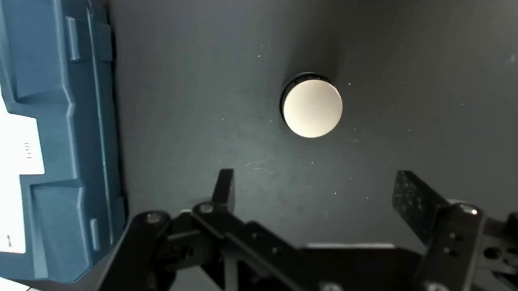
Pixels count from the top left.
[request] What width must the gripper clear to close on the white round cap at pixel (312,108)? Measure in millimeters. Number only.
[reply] 55
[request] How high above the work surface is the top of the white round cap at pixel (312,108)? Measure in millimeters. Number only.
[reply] 120
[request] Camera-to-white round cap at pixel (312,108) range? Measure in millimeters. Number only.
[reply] 276
